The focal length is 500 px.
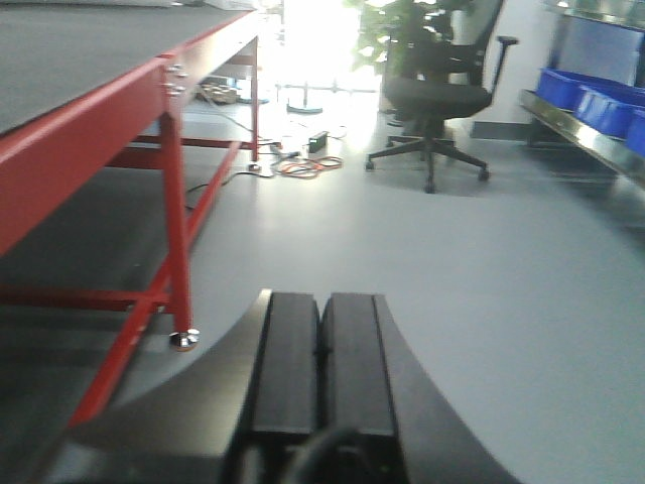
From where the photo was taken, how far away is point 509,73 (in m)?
3.045

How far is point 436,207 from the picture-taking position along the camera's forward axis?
7.444 feet

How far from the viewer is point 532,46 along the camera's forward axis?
9.723 feet

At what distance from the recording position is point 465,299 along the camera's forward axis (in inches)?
64.81

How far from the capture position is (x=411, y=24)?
2661mm

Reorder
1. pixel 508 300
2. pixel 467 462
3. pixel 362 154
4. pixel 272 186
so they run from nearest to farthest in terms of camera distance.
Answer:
pixel 467 462 → pixel 508 300 → pixel 272 186 → pixel 362 154

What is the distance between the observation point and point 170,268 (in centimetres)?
127.5

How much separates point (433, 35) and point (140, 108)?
7.684ft

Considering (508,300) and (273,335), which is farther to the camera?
(508,300)

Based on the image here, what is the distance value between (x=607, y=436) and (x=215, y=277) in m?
1.186

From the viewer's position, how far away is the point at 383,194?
2.377m

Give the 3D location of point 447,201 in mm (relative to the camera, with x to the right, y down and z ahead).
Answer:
(636, -74, 2332)

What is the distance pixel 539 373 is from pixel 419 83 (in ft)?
5.146

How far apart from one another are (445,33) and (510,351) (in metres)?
1.966

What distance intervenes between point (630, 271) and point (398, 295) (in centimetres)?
90.3

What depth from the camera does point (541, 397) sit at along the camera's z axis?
1284 mm

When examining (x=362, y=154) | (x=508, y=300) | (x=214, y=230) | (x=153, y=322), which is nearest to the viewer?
(x=153, y=322)

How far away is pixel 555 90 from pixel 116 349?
2508 mm

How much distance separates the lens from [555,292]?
170.6 cm

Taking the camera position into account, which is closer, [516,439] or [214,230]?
[516,439]

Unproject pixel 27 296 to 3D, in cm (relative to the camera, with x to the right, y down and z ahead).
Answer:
(-76.1, 21.6, 135.0)

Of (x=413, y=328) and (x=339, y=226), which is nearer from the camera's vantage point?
(x=413, y=328)

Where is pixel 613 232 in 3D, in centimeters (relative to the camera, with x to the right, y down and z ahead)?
(126.4, 6.6, 211.2)
